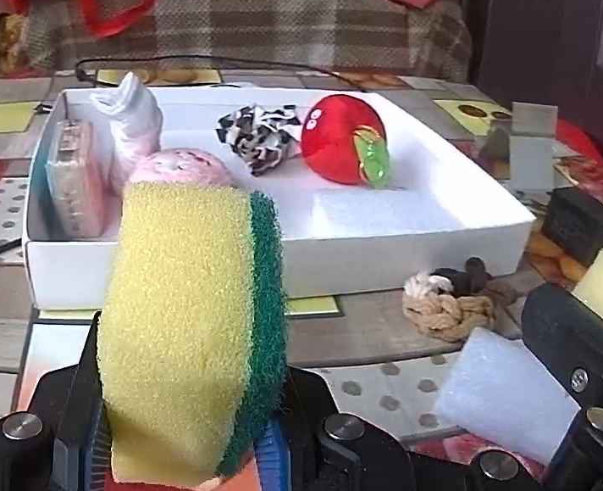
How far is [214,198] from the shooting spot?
0.09 metres

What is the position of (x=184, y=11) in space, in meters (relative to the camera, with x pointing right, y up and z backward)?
(-0.161, 0.343, -0.698)

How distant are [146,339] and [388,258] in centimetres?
21.4

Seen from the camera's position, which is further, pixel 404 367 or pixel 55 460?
pixel 404 367

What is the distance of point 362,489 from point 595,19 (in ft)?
3.13

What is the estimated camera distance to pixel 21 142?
401 millimetres

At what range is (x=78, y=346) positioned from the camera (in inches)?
8.61

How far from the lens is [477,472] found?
0.07 meters

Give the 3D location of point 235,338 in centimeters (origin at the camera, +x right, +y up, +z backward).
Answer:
(-1.0, -1.4, -7.7)

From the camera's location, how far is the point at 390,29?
754 millimetres

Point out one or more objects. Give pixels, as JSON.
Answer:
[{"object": "tan rope knot", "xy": [445, 308]}, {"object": "white tray", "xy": [288, 257]}]

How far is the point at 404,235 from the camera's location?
27.1 centimetres

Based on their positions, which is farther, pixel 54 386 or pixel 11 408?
pixel 11 408

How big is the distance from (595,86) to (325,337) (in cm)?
79.7

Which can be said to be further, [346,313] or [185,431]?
[346,313]

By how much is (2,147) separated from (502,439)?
16.52 inches

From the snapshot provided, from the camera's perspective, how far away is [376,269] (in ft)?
0.92

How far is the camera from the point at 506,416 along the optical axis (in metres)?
0.20
